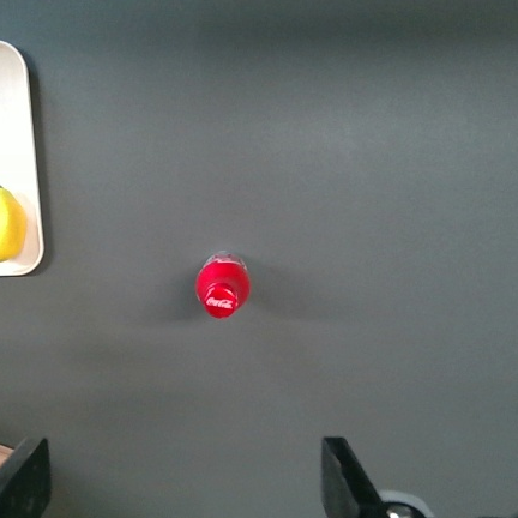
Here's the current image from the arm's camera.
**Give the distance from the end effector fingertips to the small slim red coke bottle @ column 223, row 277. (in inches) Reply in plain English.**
The gap from the gripper tips to the small slim red coke bottle @ column 223, row 277 is around 10.4 in.

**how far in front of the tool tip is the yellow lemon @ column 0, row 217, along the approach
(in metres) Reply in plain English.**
Only counting the approach direction, the yellow lemon @ column 0, row 217 is forward of the fingertip plane by 0.360 m.

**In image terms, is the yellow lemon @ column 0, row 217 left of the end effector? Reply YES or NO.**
YES.

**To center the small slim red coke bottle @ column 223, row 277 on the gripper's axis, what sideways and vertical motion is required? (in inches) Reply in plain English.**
To line the gripper up with the small slim red coke bottle @ column 223, row 277 in its own frame, it should move 0.8 in right and 1.1 in up.

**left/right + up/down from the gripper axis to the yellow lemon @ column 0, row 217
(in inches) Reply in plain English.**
The in-plane displacement from the gripper axis to the yellow lemon @ column 0, row 217 amounts to 8.7 in left and 3.3 in up.

